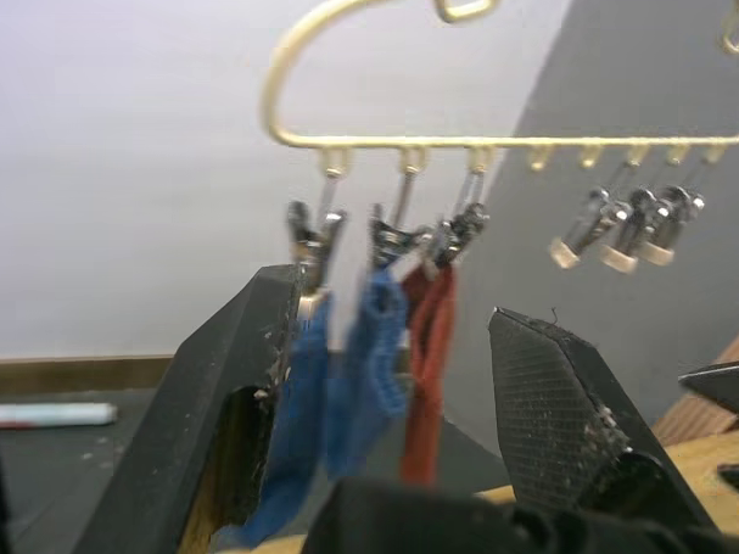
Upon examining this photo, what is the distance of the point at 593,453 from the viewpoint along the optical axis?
6.7 centimetres

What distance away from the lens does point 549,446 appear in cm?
7.6

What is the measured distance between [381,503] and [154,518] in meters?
0.030

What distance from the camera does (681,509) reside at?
0.061m

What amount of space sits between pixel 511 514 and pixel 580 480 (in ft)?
0.068

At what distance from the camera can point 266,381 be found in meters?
0.065

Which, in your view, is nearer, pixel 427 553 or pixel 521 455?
pixel 427 553

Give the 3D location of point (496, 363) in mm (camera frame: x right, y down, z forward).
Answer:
(28, 19, 106)

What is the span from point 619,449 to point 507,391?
33mm

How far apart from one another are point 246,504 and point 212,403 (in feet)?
0.069

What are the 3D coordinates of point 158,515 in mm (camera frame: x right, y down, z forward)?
(-27, 30, 60)

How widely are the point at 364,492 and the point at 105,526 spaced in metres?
0.034

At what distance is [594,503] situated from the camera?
0.216 ft

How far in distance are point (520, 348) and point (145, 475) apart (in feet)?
0.222

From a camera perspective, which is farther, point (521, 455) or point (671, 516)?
point (521, 455)

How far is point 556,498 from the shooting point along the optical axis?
7.3 cm

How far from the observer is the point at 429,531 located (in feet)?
0.162

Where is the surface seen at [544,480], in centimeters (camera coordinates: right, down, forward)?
(2.8, 3.2, 7.6)

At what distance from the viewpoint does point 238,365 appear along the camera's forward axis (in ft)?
0.220

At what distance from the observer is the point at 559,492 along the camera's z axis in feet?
0.237
